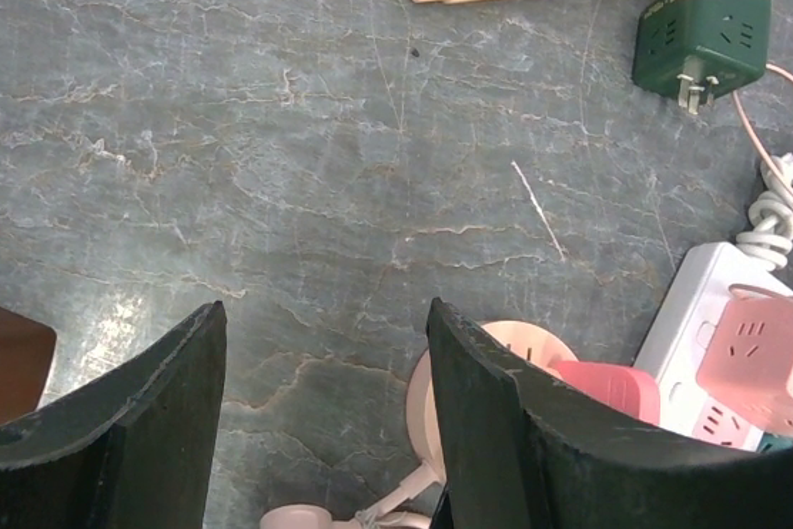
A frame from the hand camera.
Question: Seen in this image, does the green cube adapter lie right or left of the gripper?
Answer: Right.

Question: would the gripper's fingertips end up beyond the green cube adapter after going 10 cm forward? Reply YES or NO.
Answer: NO.

